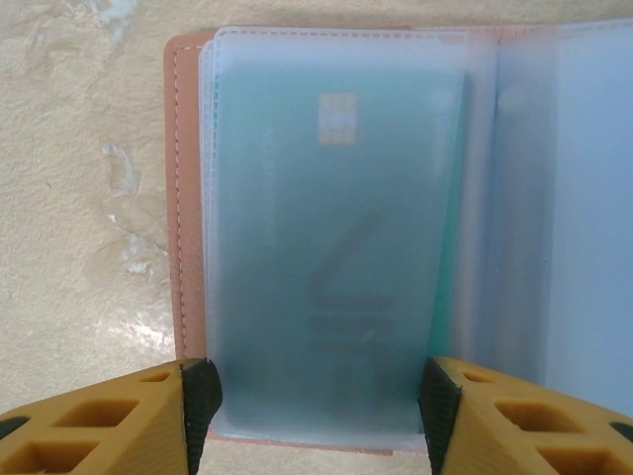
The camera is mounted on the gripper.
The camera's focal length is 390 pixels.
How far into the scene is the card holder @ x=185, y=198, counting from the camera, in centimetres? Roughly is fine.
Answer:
10 centimetres
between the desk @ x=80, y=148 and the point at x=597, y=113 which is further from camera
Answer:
the desk @ x=80, y=148
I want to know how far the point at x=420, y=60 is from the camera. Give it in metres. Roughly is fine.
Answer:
0.08 metres
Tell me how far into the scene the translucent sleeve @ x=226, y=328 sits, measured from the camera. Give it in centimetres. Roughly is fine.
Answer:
9 centimetres
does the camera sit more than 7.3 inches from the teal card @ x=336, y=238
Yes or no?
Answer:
no
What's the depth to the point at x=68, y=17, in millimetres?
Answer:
100 millimetres
